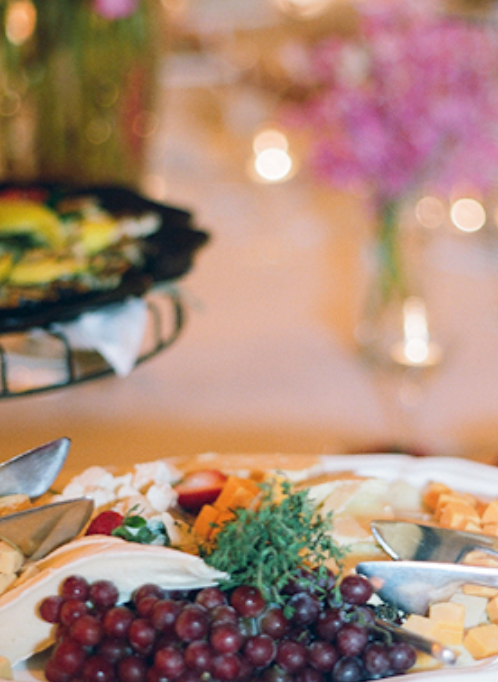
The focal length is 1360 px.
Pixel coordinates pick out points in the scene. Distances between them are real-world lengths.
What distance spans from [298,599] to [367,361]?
5.64 feet

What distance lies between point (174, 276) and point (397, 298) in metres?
1.05

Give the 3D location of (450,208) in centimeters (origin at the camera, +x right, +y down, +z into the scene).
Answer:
(52, -34, 355)

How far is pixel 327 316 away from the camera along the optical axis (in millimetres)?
3060

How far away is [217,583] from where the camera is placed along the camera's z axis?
112 cm

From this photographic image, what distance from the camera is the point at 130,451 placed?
7.72 feet

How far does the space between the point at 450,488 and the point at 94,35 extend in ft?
4.15

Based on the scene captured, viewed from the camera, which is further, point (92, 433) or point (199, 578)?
point (92, 433)

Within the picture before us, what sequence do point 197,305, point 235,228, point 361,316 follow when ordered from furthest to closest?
point 235,228 → point 361,316 → point 197,305

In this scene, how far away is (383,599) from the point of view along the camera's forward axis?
1.14m

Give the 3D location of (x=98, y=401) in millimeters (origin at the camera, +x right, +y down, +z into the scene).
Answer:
(-293, 118, 2645)

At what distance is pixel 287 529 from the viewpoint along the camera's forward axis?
1.12 meters

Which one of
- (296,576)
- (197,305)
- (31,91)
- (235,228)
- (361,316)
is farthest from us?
(235,228)

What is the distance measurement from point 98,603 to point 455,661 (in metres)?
0.29

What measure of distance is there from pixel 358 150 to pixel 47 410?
78cm

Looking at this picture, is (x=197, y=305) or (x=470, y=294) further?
(x=470, y=294)

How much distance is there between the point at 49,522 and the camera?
1238mm

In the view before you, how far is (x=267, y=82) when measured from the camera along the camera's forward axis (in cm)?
401

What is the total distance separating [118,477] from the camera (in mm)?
1369

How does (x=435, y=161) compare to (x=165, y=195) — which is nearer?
(x=435, y=161)

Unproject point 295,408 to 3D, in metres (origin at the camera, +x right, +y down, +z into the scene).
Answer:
(0.09, 0.13, 2.56)

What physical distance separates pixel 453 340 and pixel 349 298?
356 mm

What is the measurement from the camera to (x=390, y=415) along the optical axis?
8.29 ft
